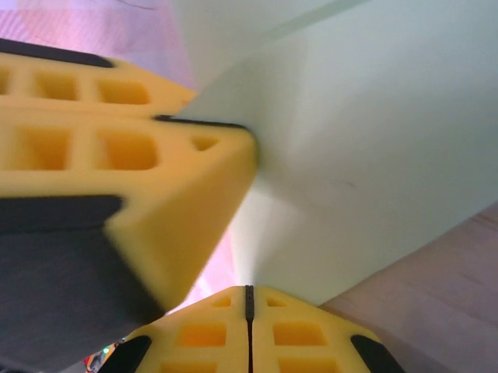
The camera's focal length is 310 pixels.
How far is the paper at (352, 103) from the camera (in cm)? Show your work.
Physical size: about 4.4 cm
Edge pixels: (318, 23), (414, 249)
Apparent size = sqrt((414 - 318)^2 + (249 - 23)^2) = 246 px
Depth = focal length * physical size / apparent size = 310 * 4.4 / 246 = 5.5 cm
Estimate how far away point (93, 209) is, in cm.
4.1
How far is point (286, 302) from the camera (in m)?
0.078
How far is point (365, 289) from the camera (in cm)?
6.8
